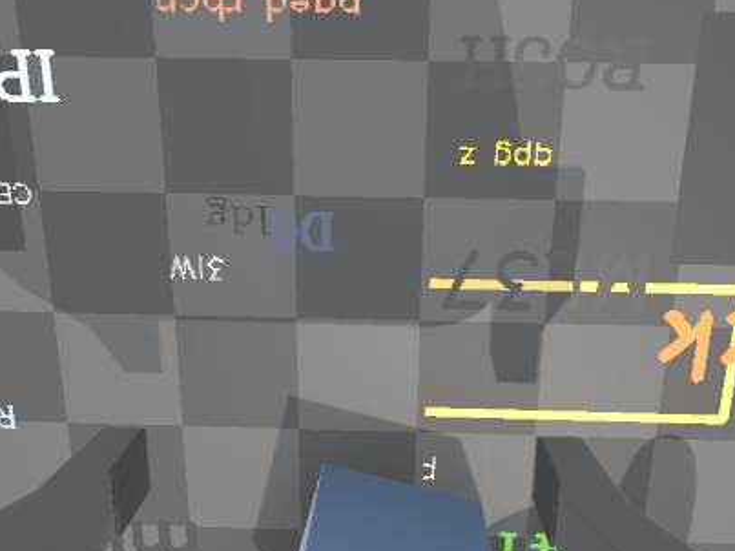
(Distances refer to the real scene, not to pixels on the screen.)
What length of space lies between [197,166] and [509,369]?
3.52 inches

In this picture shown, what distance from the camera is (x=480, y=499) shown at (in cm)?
17.3

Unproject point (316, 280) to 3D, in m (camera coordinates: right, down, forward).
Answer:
(-0.012, 0.001, 0.159)

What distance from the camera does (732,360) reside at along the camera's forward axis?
0.522 feet

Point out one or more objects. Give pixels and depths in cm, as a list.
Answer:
- cube [393, 544]: 14.9 cm

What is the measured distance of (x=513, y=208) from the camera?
5.97 inches

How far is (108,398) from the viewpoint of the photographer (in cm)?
17.0

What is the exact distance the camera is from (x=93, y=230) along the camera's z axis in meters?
0.158

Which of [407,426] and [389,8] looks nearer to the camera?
[389,8]

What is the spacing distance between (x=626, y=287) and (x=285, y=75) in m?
0.093

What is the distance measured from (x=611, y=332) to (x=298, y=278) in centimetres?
7.7

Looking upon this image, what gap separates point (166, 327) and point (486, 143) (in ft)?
0.293

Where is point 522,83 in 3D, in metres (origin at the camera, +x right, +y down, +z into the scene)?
(0.034, -0.043, 0.144)

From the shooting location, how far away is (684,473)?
0.551 feet

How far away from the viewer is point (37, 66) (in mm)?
148

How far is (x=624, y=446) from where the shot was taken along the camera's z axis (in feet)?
0.547
